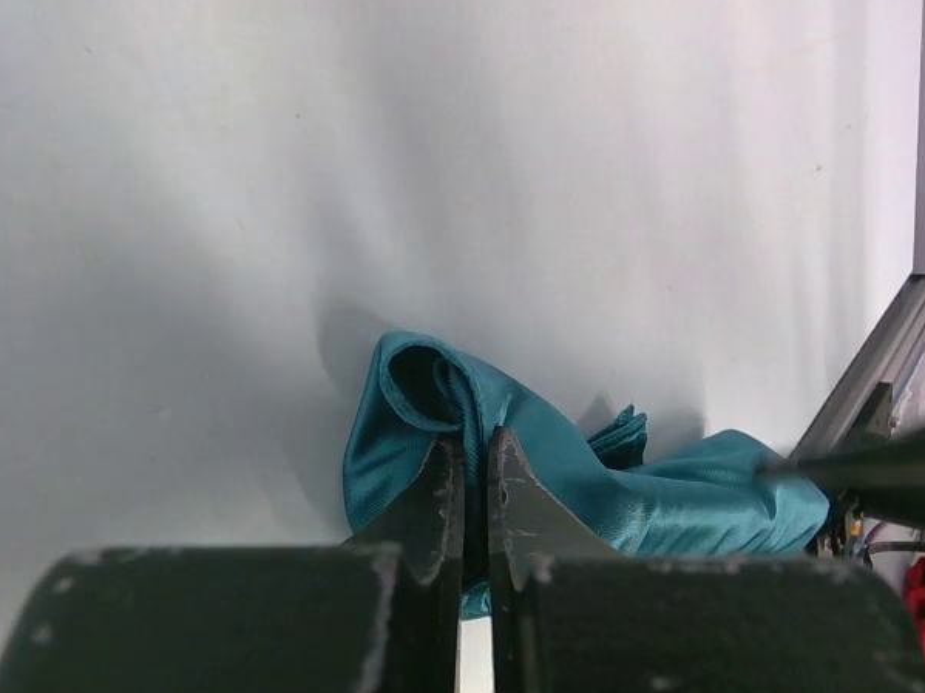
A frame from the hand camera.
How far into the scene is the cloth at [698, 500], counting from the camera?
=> Approximately 21.0 centimetres.
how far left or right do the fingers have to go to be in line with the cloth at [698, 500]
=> Right: 7.6 centimetres.
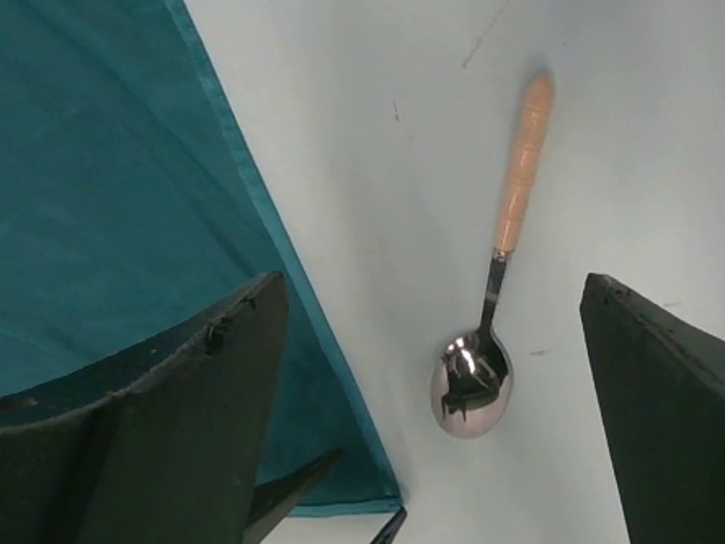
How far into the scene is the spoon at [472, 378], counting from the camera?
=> Approximately 28.7 centimetres.
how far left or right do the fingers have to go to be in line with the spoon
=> Right: 1.7 centimetres.
